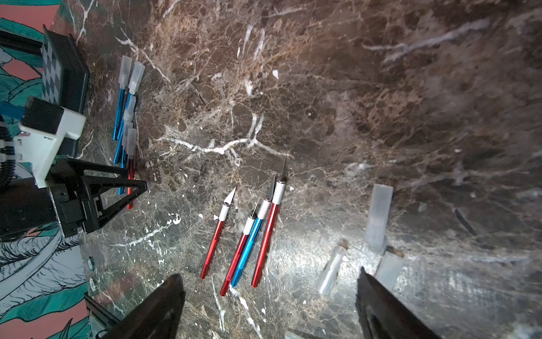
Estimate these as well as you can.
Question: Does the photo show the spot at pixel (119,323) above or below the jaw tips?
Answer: The spot at pixel (119,323) appears below the jaw tips in the photo.

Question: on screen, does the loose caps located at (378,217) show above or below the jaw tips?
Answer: The loose caps located at (378,217) appears above the jaw tips in the photo.

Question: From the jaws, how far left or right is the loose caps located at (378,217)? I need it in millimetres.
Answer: About 75 mm to the right.

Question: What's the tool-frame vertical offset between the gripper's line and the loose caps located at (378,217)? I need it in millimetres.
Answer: Jog 4 mm up.

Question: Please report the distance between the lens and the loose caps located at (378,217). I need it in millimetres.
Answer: 131 mm from the camera.

